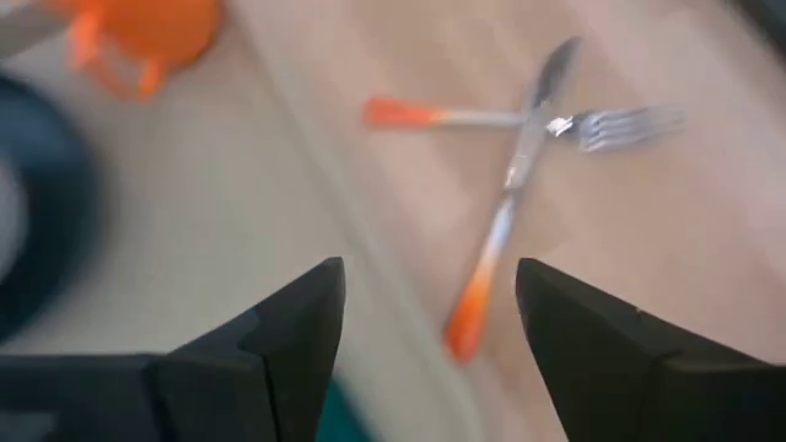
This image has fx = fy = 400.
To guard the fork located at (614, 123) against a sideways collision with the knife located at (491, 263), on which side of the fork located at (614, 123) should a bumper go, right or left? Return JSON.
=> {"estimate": "left"}
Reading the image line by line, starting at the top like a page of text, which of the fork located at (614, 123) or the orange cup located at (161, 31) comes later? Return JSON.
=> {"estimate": "the fork"}
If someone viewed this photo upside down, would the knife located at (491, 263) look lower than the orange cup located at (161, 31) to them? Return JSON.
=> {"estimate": "no"}
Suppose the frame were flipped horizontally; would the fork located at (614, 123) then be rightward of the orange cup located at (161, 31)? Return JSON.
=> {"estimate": "no"}
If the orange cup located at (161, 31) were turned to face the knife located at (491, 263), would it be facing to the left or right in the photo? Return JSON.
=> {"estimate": "right"}
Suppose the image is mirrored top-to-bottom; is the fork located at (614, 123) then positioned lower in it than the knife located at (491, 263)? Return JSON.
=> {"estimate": "yes"}
